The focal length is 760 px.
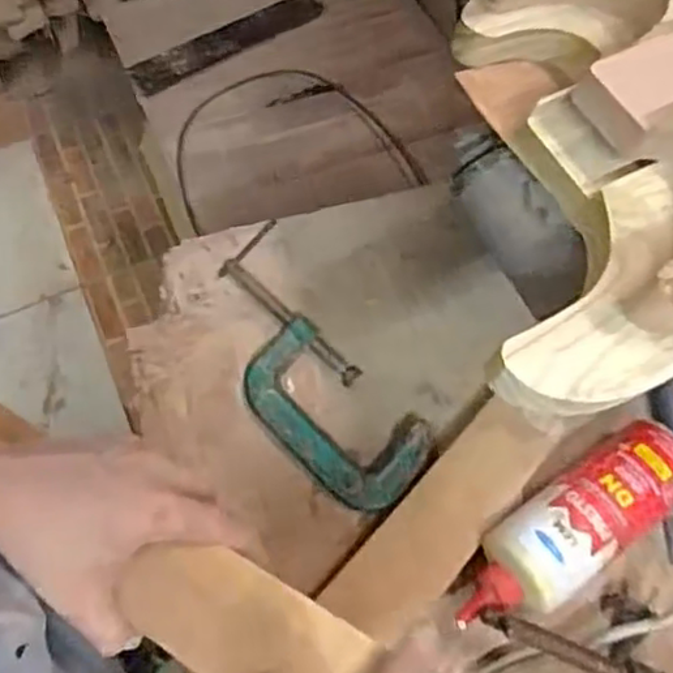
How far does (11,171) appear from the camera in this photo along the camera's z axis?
1.433 meters

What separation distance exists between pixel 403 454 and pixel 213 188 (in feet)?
2.204

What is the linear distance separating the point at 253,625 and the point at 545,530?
0.307m

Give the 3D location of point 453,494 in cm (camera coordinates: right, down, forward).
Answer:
(8.8, 12.0, 69.4)

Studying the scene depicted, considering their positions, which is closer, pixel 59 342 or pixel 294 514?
pixel 294 514

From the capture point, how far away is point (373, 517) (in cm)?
70.1

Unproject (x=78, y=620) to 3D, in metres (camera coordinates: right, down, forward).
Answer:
(-0.137, 0.143, 0.419)

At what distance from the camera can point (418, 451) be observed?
719 mm

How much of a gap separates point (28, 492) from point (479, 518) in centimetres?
40.0

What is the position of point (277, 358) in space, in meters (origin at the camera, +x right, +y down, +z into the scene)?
(-0.060, 0.016, 0.733)

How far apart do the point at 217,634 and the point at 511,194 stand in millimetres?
337

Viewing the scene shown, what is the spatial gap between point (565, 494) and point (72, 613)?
0.413 meters

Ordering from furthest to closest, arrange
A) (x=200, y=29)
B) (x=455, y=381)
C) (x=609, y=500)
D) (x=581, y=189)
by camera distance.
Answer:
1. (x=200, y=29)
2. (x=455, y=381)
3. (x=609, y=500)
4. (x=581, y=189)

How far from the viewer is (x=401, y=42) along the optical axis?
4.624 ft

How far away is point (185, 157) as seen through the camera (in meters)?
1.226

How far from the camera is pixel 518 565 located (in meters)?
0.643

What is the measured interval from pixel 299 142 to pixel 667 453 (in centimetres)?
74.8

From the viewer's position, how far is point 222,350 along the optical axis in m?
0.726

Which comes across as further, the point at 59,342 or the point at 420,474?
the point at 59,342

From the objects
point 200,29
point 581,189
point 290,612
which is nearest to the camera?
point 290,612

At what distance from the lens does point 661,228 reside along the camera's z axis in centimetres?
48.0

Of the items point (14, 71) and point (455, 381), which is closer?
point (455, 381)

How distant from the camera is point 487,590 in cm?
65.8
